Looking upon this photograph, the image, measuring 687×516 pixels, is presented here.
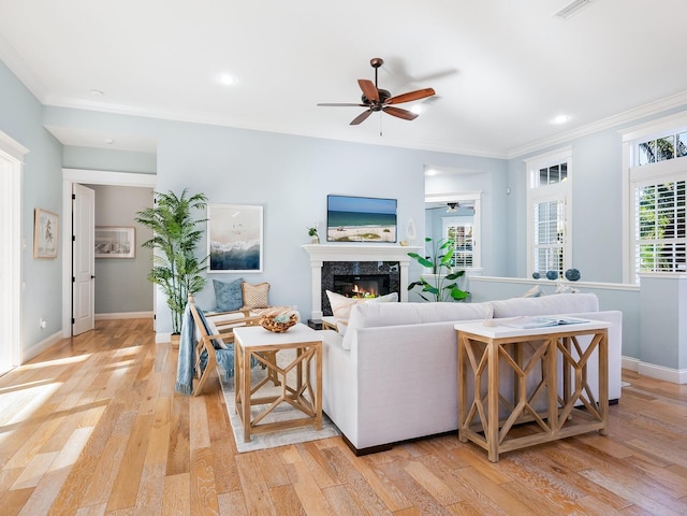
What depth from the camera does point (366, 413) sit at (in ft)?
7.84

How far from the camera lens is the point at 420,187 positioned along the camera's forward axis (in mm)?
7078

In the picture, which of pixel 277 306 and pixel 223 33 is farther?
pixel 277 306

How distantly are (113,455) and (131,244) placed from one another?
6.49m

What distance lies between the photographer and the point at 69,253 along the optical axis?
19.6 feet

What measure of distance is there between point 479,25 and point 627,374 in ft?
12.3

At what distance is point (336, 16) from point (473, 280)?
415 cm

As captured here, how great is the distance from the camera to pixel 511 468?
2.25 meters

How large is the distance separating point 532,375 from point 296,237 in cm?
412

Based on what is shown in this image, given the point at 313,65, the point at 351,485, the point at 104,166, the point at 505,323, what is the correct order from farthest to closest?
the point at 104,166 → the point at 313,65 → the point at 505,323 → the point at 351,485

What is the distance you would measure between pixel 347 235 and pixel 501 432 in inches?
176

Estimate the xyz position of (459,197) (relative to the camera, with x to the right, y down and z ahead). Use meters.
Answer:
(2.30, -1.20, 7.91)

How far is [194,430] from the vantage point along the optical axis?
108 inches

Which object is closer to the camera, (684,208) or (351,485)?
(351,485)

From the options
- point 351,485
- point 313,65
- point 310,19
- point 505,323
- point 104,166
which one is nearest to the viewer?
point 351,485

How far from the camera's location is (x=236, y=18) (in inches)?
139

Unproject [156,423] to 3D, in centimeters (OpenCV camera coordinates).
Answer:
(-134, 118, 288)

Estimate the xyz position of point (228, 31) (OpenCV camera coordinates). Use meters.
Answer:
(-1.07, -2.09, 3.71)

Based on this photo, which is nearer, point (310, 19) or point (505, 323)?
point (505, 323)

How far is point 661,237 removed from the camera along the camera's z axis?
5.14m

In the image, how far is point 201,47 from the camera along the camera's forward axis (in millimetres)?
3969

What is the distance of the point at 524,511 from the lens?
6.10 feet

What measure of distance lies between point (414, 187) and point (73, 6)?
515cm
